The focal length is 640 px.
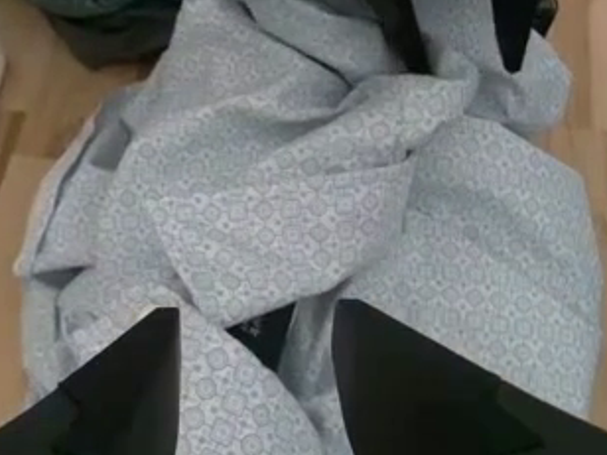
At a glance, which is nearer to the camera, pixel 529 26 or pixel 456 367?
pixel 456 367

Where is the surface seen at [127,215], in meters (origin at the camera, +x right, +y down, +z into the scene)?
(-0.080, -0.005, 0.281)

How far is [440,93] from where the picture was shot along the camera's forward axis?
273 mm

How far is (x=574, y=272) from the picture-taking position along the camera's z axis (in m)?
0.319

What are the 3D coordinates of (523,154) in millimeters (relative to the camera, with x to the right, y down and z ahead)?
(99, -34, 313)

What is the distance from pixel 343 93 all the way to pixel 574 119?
0.152m

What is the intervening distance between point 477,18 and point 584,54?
0.120m

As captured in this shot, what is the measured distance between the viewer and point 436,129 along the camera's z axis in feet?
0.893

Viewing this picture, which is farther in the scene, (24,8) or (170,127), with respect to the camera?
(24,8)

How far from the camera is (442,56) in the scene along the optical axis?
291mm

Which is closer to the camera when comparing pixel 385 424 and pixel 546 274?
pixel 385 424

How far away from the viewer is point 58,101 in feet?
1.241

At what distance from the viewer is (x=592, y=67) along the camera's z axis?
0.393 metres

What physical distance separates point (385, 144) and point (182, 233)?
0.090 m

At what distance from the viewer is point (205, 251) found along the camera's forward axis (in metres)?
0.239

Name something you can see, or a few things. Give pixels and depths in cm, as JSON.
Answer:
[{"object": "light blue shirt", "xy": [355, 203], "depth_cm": 26.6}]

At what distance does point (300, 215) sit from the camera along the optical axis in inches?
10.26

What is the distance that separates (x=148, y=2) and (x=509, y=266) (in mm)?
232
